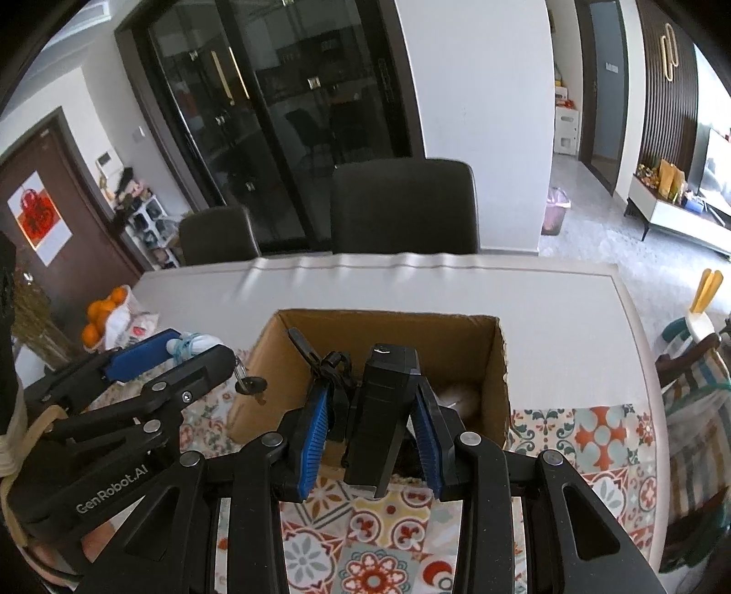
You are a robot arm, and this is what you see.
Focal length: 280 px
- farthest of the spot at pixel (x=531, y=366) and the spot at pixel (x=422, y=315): spot at pixel (x=531, y=366)
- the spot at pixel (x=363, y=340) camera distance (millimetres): 287
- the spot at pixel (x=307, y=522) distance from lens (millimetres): 267
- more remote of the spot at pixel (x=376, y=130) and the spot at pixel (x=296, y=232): spot at pixel (x=296, y=232)
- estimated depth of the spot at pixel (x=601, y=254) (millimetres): 1292
